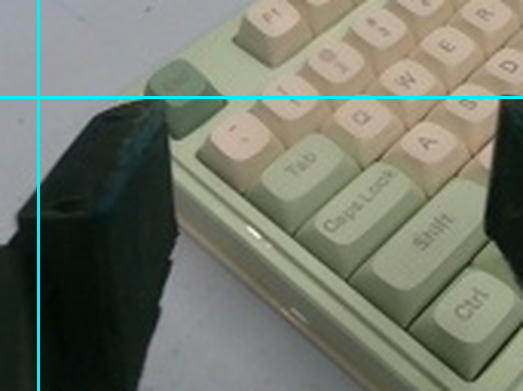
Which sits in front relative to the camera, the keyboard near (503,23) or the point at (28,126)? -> The keyboard near (503,23)
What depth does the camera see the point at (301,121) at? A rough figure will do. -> About 0.18 metres
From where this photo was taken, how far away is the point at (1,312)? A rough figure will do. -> About 0.07 metres
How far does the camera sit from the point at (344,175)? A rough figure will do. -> About 0.17 metres
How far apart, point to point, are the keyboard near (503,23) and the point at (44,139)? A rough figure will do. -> About 0.16 metres
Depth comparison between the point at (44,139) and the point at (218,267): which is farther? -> The point at (44,139)
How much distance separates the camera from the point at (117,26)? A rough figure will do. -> About 0.28 metres
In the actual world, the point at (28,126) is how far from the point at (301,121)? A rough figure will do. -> About 0.11 metres
